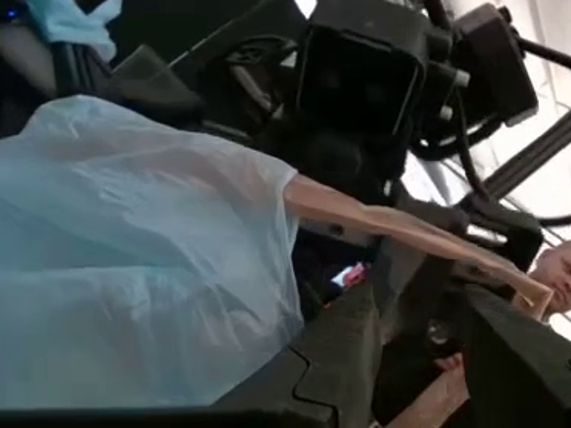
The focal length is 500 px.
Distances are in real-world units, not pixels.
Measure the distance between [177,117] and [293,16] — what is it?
255.0 cm

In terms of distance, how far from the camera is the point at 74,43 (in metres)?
0.98

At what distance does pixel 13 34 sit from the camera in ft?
2.81

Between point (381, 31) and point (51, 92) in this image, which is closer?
point (381, 31)

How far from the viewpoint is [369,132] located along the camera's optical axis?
0.21 meters

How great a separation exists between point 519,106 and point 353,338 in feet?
0.66

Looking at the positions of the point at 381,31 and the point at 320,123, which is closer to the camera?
the point at 381,31

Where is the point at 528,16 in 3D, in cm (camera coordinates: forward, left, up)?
(285.9, -148.9, 122.3)

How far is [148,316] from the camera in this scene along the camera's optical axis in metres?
0.13

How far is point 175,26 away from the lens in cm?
238.8

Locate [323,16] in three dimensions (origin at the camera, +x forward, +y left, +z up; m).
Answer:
(0.181, -0.014, 0.072)

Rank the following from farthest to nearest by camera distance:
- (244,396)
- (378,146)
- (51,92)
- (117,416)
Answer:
(51,92), (378,146), (244,396), (117,416)

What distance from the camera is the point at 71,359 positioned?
5.17 inches

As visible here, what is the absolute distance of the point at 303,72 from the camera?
198mm

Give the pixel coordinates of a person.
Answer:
(567,272)

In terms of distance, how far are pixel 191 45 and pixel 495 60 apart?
7.814 ft

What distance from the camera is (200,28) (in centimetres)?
243.0

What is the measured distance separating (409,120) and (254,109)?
1.181ft
